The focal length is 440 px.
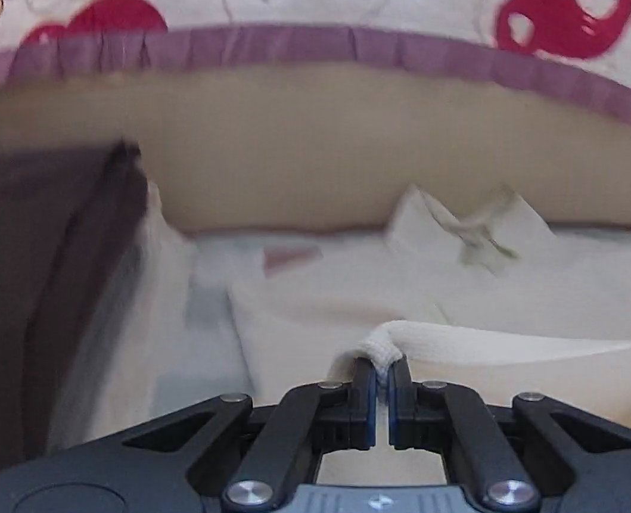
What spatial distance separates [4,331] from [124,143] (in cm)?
21.7

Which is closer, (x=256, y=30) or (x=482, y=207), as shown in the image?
(x=256, y=30)

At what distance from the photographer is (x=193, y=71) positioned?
48.2 centimetres

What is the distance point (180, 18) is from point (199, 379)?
1.265ft

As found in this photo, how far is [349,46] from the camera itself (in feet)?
1.490

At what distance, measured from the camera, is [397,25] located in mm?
439

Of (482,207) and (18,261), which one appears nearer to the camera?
(18,261)

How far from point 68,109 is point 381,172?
1.385 ft

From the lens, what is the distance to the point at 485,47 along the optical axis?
1.460 ft

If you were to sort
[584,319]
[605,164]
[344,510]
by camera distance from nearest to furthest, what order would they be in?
[344,510], [584,319], [605,164]

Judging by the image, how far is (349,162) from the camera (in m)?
0.546

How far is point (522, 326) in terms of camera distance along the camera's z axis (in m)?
0.432

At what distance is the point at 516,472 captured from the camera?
2.57 inches

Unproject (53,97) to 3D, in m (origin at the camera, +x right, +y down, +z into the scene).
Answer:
(-0.350, -0.208, 0.486)

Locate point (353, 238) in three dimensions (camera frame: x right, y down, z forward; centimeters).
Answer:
(4.9, -2.4, 58.4)

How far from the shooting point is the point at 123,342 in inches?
14.60

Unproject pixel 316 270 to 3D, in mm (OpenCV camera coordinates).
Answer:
(1, 16, 525)

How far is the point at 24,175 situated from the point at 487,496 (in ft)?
1.418

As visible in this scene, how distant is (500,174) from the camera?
546 millimetres

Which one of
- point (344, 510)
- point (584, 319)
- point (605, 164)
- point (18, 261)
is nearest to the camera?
point (344, 510)

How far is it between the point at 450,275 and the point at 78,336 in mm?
402

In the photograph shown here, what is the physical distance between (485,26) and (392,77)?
125 mm

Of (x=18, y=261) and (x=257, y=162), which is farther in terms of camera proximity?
(x=257, y=162)
